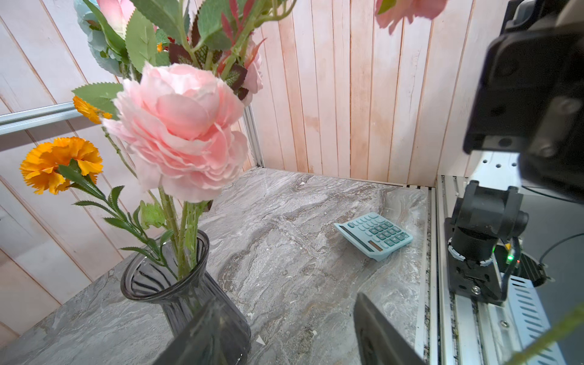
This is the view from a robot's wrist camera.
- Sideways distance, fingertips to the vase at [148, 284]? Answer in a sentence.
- With respect to the gripper tips, the lateral displacement of the vase at [148, 284] is 157mm to the left.
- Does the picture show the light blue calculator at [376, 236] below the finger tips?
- No.
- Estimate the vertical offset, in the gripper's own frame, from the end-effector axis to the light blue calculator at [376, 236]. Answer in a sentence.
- The gripper's vertical error to the light blue calculator at [376, 236], expressed in its own frame, is 211mm down.
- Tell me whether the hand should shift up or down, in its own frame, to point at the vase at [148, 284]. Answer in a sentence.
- In the gripper's own frame, the vertical direction toward the vase at [148, 284] is down.
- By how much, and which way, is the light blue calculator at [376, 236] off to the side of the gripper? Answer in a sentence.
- To be in line with the light blue calculator at [376, 236], the fingertips should slide 200mm to the right.
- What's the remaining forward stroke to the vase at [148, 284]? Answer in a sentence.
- In the pointing direction, the distance still to close between the jaws and the vase at [148, 284] is 99mm.
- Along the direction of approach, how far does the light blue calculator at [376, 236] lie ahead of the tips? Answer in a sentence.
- In the gripper's forward direction, the gap from the tips to the light blue calculator at [376, 236] measures 298mm.
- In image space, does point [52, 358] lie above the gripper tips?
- No.
